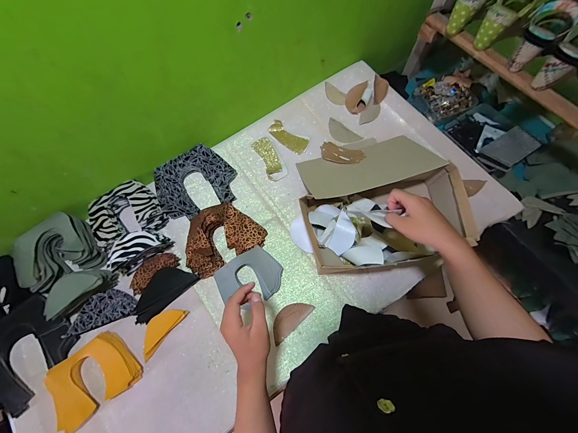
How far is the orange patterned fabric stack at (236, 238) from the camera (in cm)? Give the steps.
Edge pixels: (186, 266), (259, 224)
True size ~ 20.3 cm
Apparent size = sqrt((259 - 186)**2 + (266 - 224)**2) = 84 px
Focal length ~ 250 px
Depth = focal length * true size / apparent size = 250 * 20.3 / 84 = 60.4 cm
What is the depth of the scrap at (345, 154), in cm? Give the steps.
Edge pixels: (320, 147), (363, 158)
True size ~ 12.0 cm
Apparent size = sqrt((363 - 320)**2 + (158 - 147)**2) = 44 px
Depth = focal length * true size / apparent size = 250 * 12.0 / 44 = 68.2 cm
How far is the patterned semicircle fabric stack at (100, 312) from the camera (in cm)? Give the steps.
Edge pixels: (62, 335), (135, 308)
True size ~ 17.3 cm
Apparent size = sqrt((135 - 62)**2 + (335 - 308)**2) = 78 px
Depth = focal length * true size / apparent size = 250 * 17.3 / 78 = 55.4 cm
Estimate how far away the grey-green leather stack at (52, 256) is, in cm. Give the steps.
Edge pixels: (15, 270), (93, 235)
True size ~ 20.2 cm
Apparent size = sqrt((93 - 15)**2 + (270 - 235)**2) = 85 px
Depth = focal length * true size / apparent size = 250 * 20.2 / 85 = 59.4 cm
